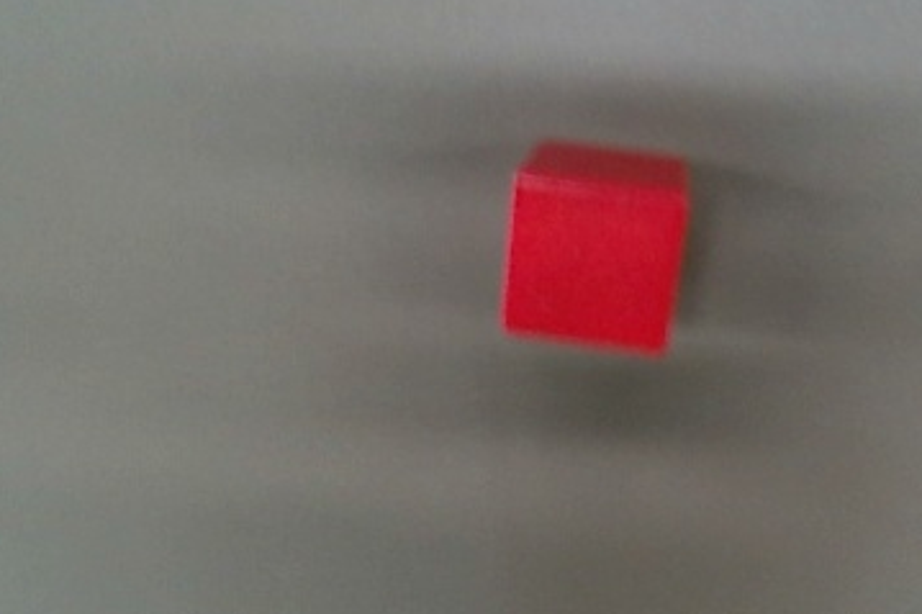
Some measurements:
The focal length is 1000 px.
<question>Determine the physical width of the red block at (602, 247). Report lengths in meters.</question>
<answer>about 0.050 m</answer>
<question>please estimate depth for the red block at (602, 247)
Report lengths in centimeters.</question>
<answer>about 27.8 cm</answer>
